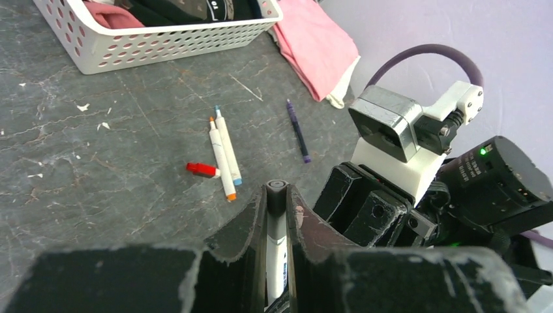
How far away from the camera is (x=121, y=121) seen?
0.29 meters

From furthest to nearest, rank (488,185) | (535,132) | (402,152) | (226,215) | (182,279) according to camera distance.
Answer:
(535,132)
(226,215)
(488,185)
(402,152)
(182,279)

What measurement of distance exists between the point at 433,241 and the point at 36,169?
1.104ft

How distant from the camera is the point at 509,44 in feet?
1.78

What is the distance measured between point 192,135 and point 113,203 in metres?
0.12

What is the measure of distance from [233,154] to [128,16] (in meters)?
0.19

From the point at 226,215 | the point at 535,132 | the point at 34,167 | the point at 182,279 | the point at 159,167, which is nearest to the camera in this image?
the point at 182,279

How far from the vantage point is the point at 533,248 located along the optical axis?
0.819ft

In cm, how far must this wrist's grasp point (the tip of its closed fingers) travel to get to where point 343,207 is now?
7.0

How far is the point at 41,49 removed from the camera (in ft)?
0.87

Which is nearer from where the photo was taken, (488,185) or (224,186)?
(488,185)

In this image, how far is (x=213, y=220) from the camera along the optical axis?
33.0 cm

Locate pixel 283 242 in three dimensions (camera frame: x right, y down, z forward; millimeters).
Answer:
(2, 48, 160)

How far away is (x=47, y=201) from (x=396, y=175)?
276mm

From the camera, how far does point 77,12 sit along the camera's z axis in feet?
0.71

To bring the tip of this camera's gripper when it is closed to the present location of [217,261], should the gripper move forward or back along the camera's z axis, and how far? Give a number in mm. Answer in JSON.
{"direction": "back", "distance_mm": 109}

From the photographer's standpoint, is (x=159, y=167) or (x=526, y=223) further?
(x=159, y=167)

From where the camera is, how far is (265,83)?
0.48 meters

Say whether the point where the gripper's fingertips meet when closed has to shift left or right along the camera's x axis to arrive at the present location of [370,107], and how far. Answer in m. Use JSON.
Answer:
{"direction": "right", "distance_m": 0.058}

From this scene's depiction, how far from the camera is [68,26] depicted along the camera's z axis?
252 millimetres

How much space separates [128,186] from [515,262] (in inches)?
14.24

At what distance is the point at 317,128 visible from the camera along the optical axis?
54.8 cm

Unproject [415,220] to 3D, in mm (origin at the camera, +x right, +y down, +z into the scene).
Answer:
(85, 40, 176)

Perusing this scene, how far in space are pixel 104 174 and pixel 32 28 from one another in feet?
0.51

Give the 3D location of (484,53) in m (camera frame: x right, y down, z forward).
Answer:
(0.416, -0.213, 0.569)

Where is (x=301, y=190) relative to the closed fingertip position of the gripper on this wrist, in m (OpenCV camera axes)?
(0.035, 0.035, 0.306)

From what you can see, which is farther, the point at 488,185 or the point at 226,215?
the point at 226,215
